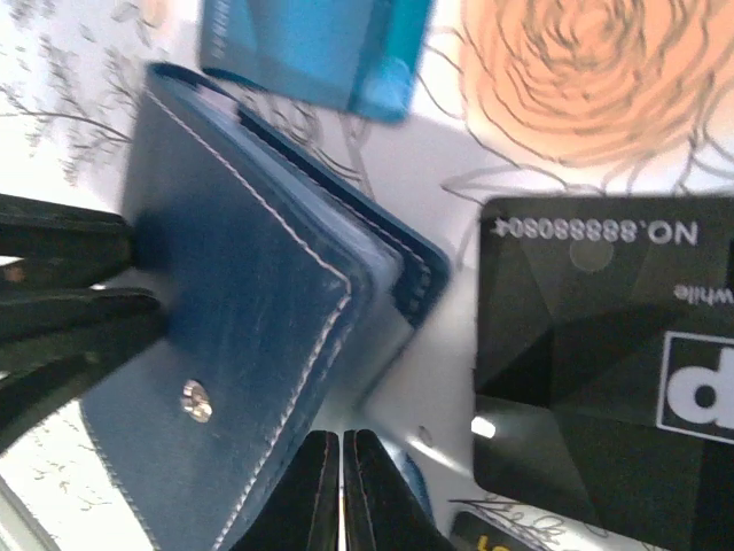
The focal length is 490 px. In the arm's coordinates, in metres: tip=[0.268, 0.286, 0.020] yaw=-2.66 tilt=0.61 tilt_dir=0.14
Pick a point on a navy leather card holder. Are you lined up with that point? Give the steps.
Navy leather card holder: pixel (294, 278)
Where the gripper would land, going straight down: (380, 426)
Error right in the picture ~ -0.001 m
Error up in the picture ~ 0.038 m
Picture right, in the arm's axes = (cos(yaw), sin(yaw)) = (cos(-2.66), sin(-2.66)) = (-0.886, -0.463)
Picture up, in the arm's axes = (-sin(yaw), cos(yaw)) = (0.463, -0.886)
Move = error right * picture right + error up * picture up = -0.001 * (-0.886, -0.463) + 0.038 * (0.463, -0.886) = (0.018, -0.033) m
New position = tip + move = (0.268, 0.286) + (0.018, -0.033) = (0.286, 0.253) m
Length of the move = sqrt(0.018**2 + (-0.033)**2) = 0.038 m
Lined up (within 0.02 m)? 0.038 >= 0.02, so no
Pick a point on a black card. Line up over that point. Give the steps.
Black card: pixel (648, 425)
Where the gripper would land, going straight down: (380, 426)
Error right in the picture ~ 0.047 m
Error up in the picture ~ 0.016 m
Picture right, in the arm's axes = (cos(yaw), sin(yaw)) = (cos(-2.66), sin(-2.66)) = (-0.886, -0.463)
Picture up, in the arm's axes = (-sin(yaw), cos(yaw)) = (0.463, -0.886)
Move = error right * picture right + error up * picture up = 0.047 * (-0.886, -0.463) + 0.016 * (0.463, -0.886) = (-0.034, -0.036) m
New position = tip + move = (0.268, 0.286) + (-0.034, -0.036) = (0.234, 0.250) m
Length of the move = sqrt((-0.034)**2 + (-0.036)**2) = 0.050 m
Lined up already (within 0.02 m)? 0.050 >= 0.02, so no
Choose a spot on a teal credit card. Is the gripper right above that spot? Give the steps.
Teal credit card: pixel (327, 52)
Where the gripper would land, going straight down: (380, 426)
Error right in the picture ~ -0.011 m
Error up in the picture ~ 0.074 m
Picture right, in the arm's axes = (cos(yaw), sin(yaw)) = (cos(-2.66), sin(-2.66)) = (-0.886, -0.463)
Picture up, in the arm's axes = (-sin(yaw), cos(yaw)) = (0.463, -0.886)
Move = error right * picture right + error up * picture up = -0.011 * (-0.886, -0.463) + 0.074 * (0.463, -0.886) = (0.044, -0.060) m
New position = tip + move = (0.268, 0.286) + (0.044, -0.060) = (0.312, 0.226) m
Length of the move = sqrt(0.044**2 + (-0.060)**2) = 0.074 m
Lined up (within 0.02 m)? 0.074 >= 0.02, so no
